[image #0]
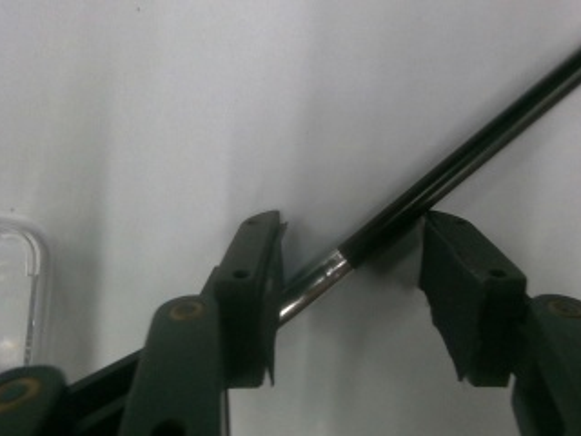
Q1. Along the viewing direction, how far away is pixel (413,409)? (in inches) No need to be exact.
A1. 4 inches

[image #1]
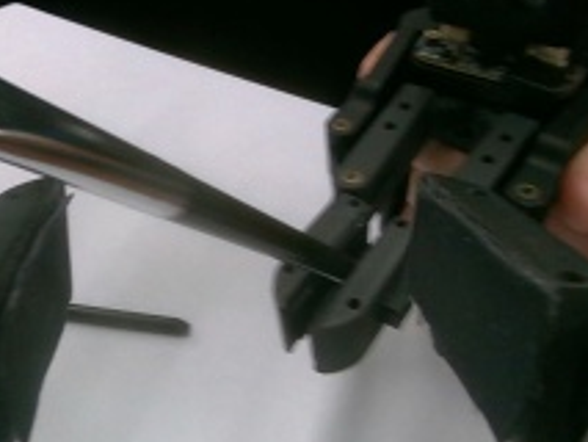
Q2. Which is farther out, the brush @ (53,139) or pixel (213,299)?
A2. pixel (213,299)

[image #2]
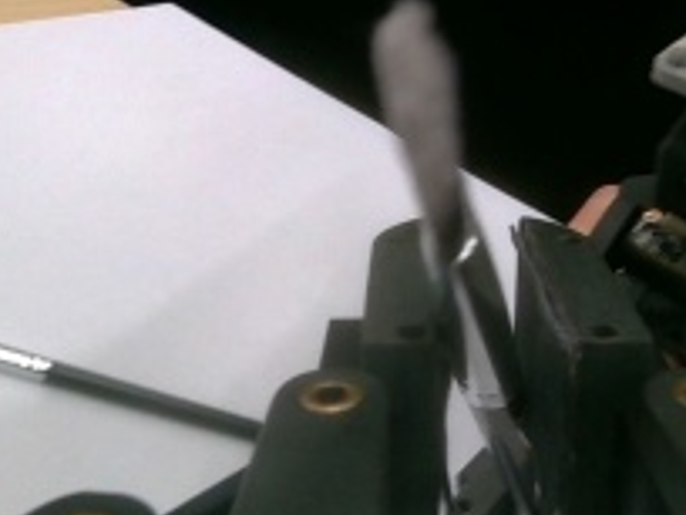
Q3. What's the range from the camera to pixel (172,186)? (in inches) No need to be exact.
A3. 15 inches

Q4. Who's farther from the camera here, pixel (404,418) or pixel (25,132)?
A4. pixel (25,132)

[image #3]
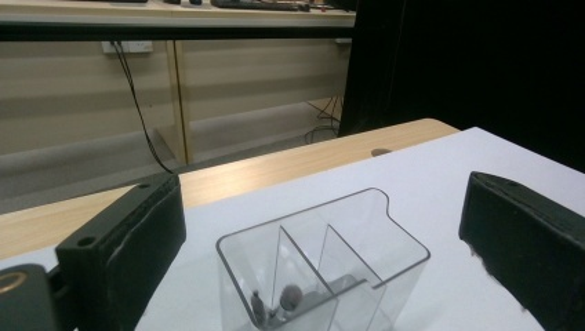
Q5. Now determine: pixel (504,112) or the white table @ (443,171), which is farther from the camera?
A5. pixel (504,112)

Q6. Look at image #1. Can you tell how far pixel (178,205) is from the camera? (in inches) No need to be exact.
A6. 3 inches

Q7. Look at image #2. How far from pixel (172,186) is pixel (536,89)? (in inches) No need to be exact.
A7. 26 inches

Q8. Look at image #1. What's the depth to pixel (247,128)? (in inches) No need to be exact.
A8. 18 inches

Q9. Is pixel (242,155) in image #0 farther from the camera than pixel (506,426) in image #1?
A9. yep

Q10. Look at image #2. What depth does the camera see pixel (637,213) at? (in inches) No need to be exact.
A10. 8 inches

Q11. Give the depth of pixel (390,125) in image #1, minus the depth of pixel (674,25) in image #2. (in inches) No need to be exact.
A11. -24 inches

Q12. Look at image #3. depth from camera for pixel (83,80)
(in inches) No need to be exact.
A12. 43 inches

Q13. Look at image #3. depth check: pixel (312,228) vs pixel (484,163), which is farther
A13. pixel (484,163)

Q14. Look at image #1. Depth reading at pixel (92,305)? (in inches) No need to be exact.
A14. 11 inches

